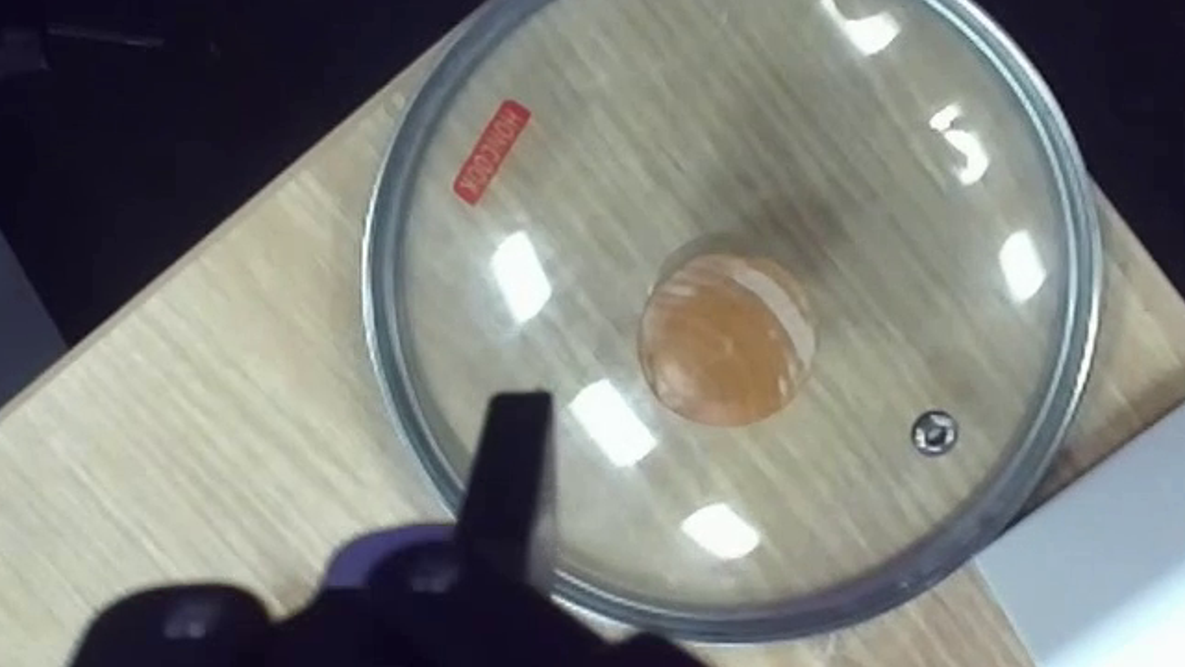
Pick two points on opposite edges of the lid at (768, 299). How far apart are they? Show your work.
True span ≈ 17.8 cm
Opposite edges: (452, 44), (1021, 504)
Span in pixels = sqrt((1021 - 452)^2 + (504 - 44)^2) = 732 px
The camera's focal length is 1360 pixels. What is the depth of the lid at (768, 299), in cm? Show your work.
Depth = focal length * true span / span in pixels = 1360 * 17.8 / 732 = 33.1 cm
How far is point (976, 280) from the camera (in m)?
0.336
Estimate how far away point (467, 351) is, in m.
0.341
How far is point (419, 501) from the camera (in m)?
0.349
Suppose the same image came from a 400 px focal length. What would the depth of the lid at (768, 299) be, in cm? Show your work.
Depth = focal length * true span / span in pixels = 400 * 17.8 / 732 = 9.7 cm
